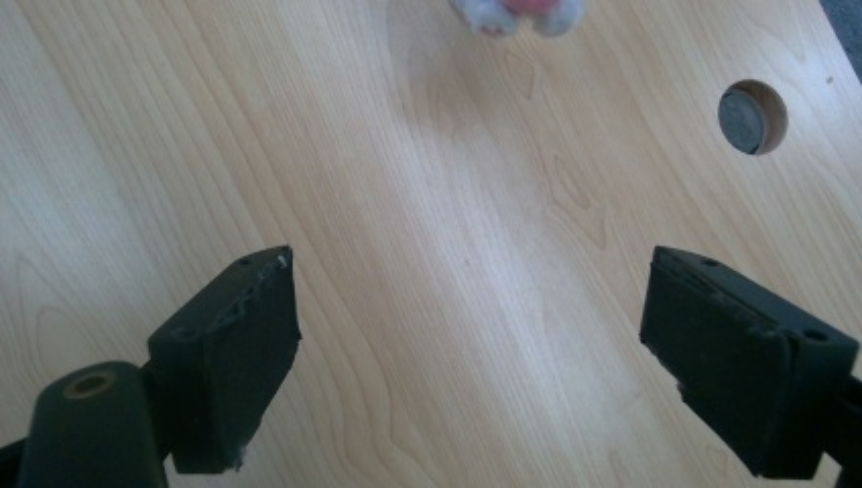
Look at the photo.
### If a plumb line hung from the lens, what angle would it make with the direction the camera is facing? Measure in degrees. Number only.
8

